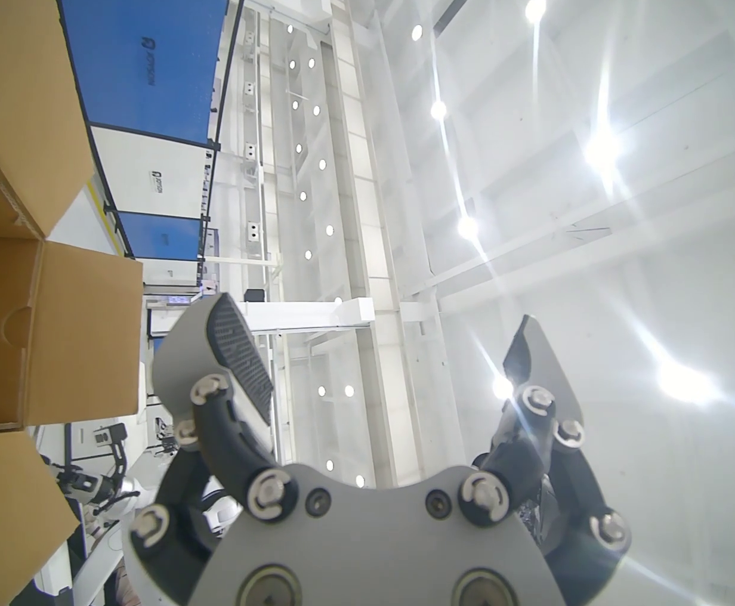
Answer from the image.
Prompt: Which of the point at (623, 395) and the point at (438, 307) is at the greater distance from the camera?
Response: Farther: the point at (438, 307)

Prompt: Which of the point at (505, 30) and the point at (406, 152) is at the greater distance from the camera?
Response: Farther: the point at (406, 152)

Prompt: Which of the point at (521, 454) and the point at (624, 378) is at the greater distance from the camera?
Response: Farther: the point at (624, 378)

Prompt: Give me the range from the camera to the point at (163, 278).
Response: It's roughly 5.12 m from the lens.

